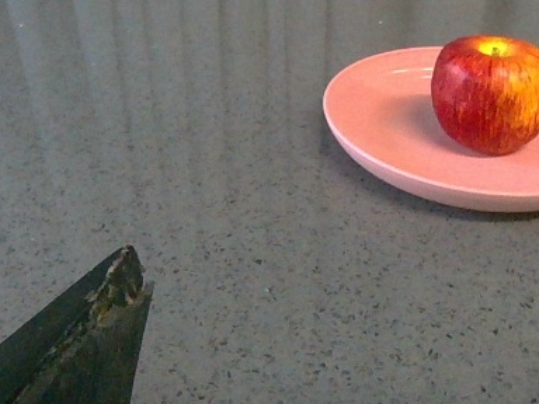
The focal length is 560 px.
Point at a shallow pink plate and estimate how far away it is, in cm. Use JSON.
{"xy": [378, 107], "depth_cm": 39.3}
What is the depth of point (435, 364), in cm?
21.9
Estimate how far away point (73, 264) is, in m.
0.267
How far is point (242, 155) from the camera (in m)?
0.354
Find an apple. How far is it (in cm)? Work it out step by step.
Location: (490, 86)
Edges: (491, 35), (491, 155)
Size in pixels = 155 - 35 = 120 px
True size ≈ 7.2 cm
Depth = focal length · true size / size in pixels = 560 · 7.2 / 120 = 33.6 cm
